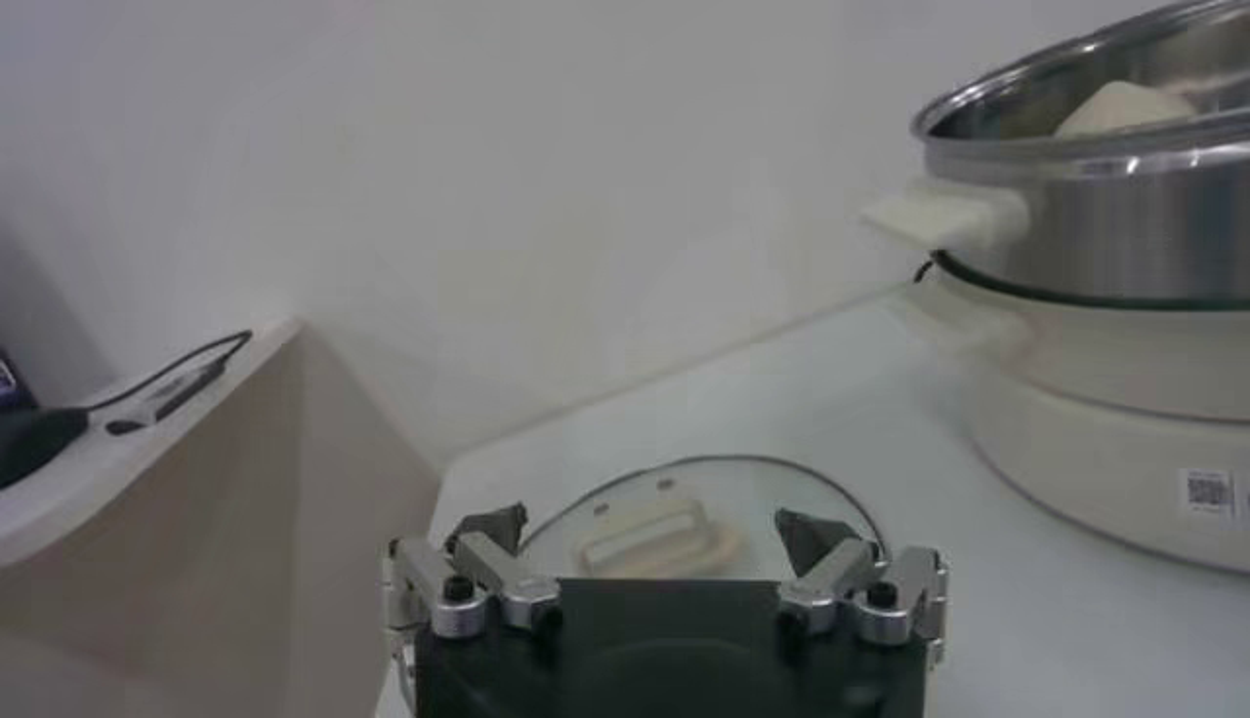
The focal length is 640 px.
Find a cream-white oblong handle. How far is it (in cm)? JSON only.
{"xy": [948, 215], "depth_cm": 29.9}
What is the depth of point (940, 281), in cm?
37.0
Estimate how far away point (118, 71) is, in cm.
55.5
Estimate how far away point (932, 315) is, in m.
0.356
